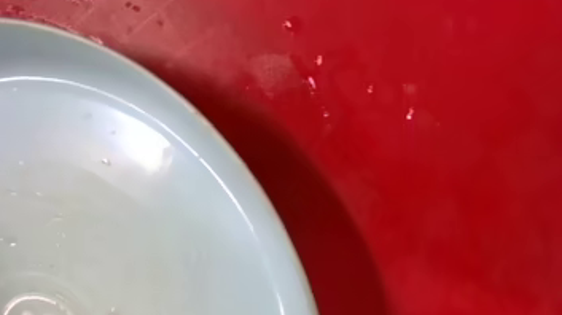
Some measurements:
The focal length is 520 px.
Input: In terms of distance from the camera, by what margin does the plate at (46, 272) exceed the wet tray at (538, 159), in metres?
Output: 0.035 m
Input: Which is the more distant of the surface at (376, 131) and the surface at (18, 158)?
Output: the surface at (18, 158)
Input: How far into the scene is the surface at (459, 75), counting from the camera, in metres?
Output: 0.120 m
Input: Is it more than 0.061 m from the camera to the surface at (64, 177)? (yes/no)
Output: yes
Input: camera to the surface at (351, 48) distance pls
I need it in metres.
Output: 0.126 m
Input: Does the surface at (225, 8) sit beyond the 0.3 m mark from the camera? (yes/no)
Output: no
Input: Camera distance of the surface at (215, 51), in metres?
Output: 0.135 m
